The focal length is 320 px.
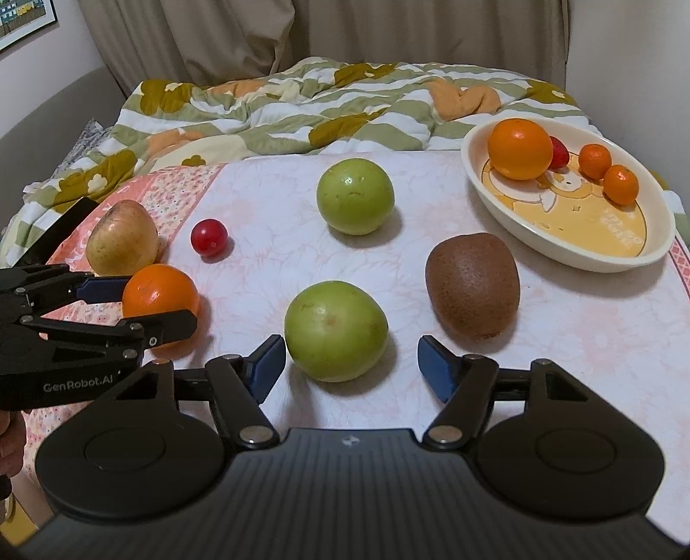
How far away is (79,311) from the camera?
231 millimetres

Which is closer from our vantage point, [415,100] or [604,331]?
[604,331]

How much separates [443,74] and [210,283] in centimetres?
106.8

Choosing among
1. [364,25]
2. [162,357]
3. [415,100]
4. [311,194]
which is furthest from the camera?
[364,25]

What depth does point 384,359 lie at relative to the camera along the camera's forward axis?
0.569 feet

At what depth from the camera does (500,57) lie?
42.69 inches

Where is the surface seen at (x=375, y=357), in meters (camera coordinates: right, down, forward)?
(0.013, 0.044, 0.150)

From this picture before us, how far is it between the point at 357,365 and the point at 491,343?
80 millimetres

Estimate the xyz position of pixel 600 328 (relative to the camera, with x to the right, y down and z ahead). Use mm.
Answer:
(159, 41, 155)

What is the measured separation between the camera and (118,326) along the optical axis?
128 mm

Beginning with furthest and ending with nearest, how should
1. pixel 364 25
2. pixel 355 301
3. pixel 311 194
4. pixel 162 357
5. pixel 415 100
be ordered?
pixel 364 25
pixel 415 100
pixel 311 194
pixel 162 357
pixel 355 301

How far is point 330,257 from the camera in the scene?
0.748 ft

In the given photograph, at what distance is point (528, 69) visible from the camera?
1074 millimetres

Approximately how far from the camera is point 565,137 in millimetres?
261

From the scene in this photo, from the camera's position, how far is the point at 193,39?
1.033 meters

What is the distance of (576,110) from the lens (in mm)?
680

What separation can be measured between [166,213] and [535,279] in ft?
1.147

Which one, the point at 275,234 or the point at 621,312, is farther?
the point at 275,234

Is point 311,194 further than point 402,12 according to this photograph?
No

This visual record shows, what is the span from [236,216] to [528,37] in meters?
1.437

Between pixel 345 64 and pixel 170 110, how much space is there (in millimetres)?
686

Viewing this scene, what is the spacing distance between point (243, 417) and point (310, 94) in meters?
1.085

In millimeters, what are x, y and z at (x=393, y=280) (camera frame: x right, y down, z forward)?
(29, 10, 207)
